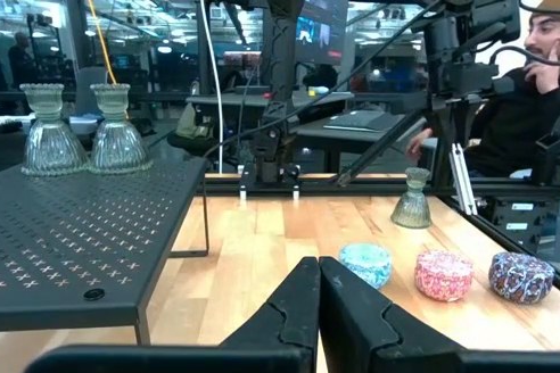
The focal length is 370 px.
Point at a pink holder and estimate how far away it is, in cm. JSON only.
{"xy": [443, 271], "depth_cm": 41.3}
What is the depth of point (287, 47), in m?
0.67
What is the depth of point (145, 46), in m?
3.18
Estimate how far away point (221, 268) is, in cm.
48.4
